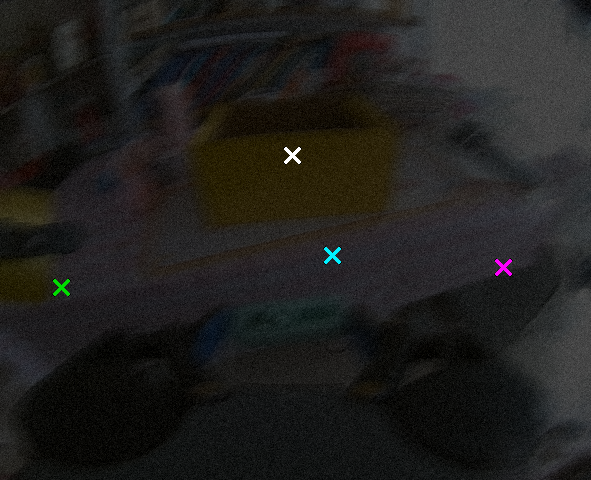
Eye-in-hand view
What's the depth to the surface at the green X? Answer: 28.4 cm
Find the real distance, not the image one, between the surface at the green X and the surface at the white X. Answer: 35.3 cm
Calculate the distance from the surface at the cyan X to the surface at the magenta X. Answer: 42.5 cm
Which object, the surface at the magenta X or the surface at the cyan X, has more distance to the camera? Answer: The surface at the magenta X
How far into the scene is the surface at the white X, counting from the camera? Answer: 29.0 cm
